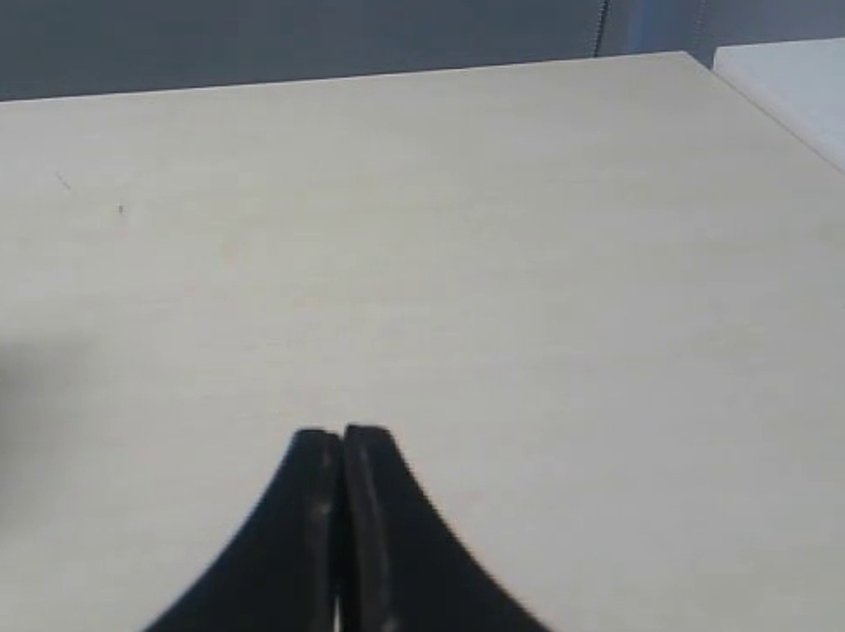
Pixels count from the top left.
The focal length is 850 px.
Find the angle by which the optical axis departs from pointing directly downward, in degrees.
Around 51°.

